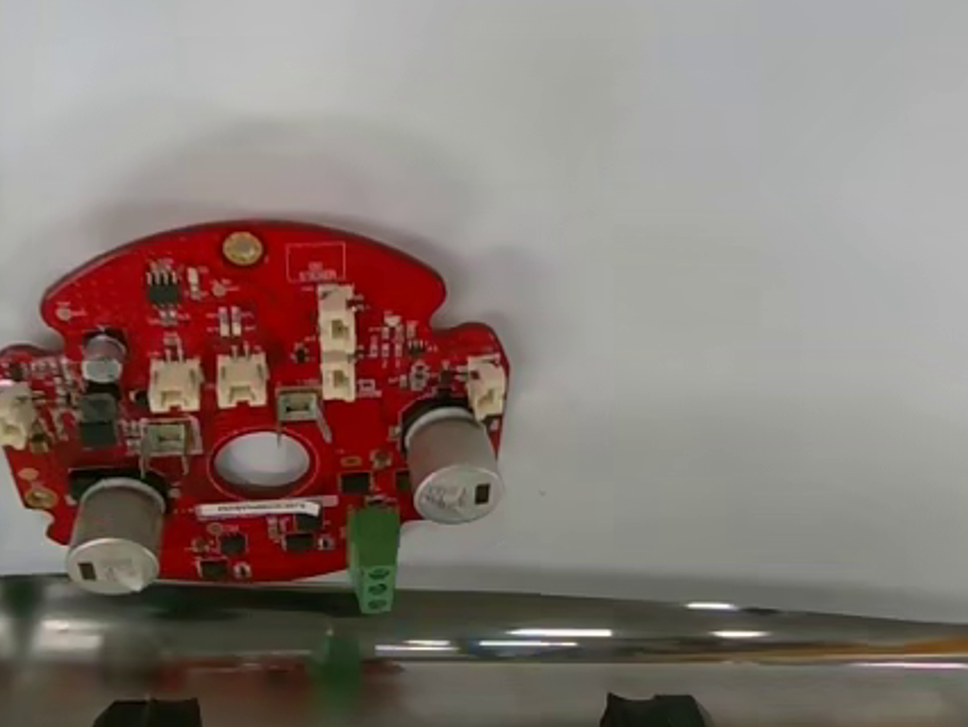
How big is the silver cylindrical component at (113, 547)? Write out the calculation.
Actual size: about 2.0 cm
Opposite edges: (109, 594), (121, 481)
Apparent size = sqrt((121 - 109)^2 + (594 - 481)^2) = 114 px
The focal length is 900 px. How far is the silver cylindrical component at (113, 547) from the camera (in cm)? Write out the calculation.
Depth = focal length * actual size / apparent size = 900 * 2.0 / 114 = 15.8 cm
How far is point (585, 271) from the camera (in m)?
0.17
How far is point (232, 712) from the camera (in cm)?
18.1
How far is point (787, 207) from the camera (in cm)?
17.1
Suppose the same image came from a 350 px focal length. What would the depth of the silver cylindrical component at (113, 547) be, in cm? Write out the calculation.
Depth = focal length * actual size / apparent size = 350 * 2.0 / 114 = 6.1 cm
